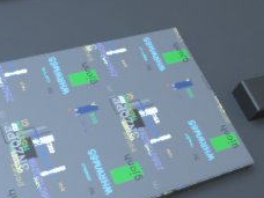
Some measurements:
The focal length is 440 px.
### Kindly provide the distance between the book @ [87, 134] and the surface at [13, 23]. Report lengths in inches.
5.6 in.

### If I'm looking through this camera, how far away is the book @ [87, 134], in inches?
13.9 in.

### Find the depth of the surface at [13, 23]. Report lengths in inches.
16.4 in.

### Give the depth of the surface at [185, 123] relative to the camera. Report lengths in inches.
15.1 in.

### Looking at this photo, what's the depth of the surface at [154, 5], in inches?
18.7 in.

